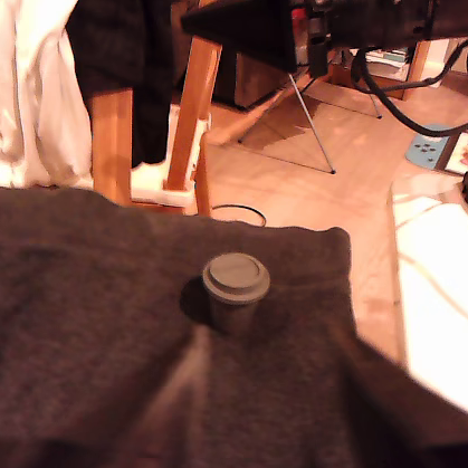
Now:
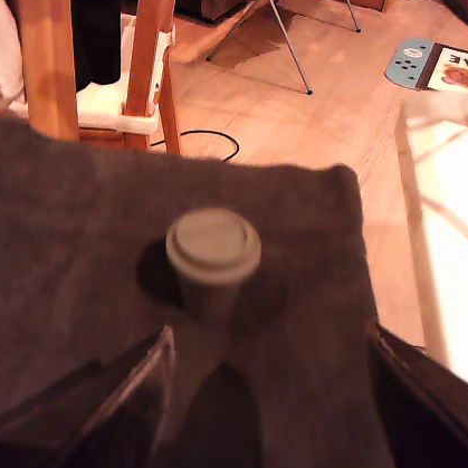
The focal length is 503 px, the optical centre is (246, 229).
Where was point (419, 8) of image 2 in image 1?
[438, 97]
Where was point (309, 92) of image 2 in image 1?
[333, 171]
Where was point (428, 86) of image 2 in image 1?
[446, 167]
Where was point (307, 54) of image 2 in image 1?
[331, 137]
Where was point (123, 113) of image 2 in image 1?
[164, 188]
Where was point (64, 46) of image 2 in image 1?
[125, 135]
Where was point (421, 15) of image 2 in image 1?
[440, 103]
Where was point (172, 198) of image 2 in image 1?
[207, 248]
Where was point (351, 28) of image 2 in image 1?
[372, 115]
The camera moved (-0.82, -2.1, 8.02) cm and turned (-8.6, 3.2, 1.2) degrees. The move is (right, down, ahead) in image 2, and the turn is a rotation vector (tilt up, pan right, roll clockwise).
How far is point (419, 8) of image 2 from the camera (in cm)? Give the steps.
Same point in image 1: (438, 97)
Lens distortion: small
Without the rotation = (438, 97) rotated by (8.6, -3.2, -1.2) degrees = (412, 12)
Disparity in x = 412 - 419 = -7 px, too small to triangulate
Estimated depth ~ 246.5 cm
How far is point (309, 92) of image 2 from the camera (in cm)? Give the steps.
Same point in image 1: (333, 171)
Lens distortion: small
Without the rotation = (333, 171) rotated by (8.6, -3.2, -1.2) degrees = (304, 92)
Disparity in x = 304 - 309 = -5 px, too small to triangulate
Estimated depth ~ 181.6 cm
